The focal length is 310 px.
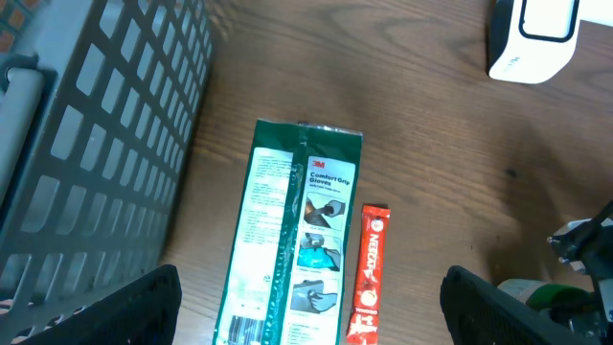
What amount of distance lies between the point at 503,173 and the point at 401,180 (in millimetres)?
139

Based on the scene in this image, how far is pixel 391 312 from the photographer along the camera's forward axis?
0.359 meters

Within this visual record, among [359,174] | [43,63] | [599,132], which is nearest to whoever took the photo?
[43,63]

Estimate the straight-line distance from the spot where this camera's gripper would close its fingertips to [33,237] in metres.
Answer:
0.134

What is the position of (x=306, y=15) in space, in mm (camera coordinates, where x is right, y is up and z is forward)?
(-2, 230, 454)

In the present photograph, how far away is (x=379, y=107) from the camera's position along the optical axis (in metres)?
0.423

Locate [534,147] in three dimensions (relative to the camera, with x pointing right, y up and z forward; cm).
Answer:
(31.0, 3.5, 42.2)

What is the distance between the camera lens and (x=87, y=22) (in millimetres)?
149

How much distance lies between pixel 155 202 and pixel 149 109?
93mm

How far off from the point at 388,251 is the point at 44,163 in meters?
0.336

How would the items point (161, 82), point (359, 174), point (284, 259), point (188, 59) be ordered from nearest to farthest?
point (161, 82), point (188, 59), point (284, 259), point (359, 174)

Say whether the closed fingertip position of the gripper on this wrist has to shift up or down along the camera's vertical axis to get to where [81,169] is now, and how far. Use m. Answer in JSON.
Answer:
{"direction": "up", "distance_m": 0.036}

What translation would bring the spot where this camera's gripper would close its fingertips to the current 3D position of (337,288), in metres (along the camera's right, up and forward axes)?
(0.034, -0.097, 0.255)

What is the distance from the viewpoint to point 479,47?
0.458 metres

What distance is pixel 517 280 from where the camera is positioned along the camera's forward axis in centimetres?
36.6

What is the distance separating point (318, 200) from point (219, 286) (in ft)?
0.492

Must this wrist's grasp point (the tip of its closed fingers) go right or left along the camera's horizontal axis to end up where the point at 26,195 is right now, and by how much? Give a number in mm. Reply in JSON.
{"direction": "left", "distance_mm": 120}

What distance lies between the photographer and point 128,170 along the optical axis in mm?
220

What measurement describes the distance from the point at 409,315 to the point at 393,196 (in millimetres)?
140

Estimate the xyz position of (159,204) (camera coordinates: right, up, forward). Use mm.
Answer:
(-144, -31, 299)

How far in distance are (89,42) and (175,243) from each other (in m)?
0.262

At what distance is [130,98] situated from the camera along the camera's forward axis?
0.204m

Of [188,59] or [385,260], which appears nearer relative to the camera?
[188,59]

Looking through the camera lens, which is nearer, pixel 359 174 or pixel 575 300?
pixel 575 300

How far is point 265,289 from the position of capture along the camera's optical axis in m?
0.344

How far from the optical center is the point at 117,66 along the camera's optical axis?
0.182 metres
